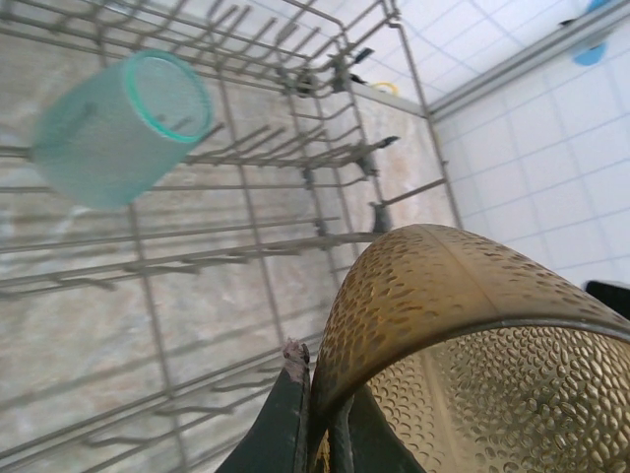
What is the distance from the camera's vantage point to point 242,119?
0.439 meters

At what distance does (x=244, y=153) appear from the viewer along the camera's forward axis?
0.424 m

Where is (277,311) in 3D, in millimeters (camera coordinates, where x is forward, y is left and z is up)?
(399, 38, -76)

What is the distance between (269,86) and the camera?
0.477 m

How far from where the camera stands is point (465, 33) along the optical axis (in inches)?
23.48

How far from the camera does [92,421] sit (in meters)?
0.269

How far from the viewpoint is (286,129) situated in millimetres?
483

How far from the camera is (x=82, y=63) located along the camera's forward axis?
1.095ft

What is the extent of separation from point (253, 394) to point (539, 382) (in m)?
0.292

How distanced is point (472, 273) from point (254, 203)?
0.350m

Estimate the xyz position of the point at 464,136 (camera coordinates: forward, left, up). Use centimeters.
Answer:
(78.7, -30.8, 20.8)

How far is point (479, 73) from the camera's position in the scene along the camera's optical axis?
722mm

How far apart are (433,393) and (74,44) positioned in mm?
390

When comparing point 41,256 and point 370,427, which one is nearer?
point 370,427

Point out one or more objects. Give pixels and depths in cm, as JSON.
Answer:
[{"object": "rack", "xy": [246, 207], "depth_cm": 41.0}, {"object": "teal cup", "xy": [122, 128], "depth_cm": 19.7}]

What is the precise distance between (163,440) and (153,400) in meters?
0.032

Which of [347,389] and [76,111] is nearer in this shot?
[347,389]

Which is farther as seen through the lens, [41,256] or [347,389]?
[41,256]
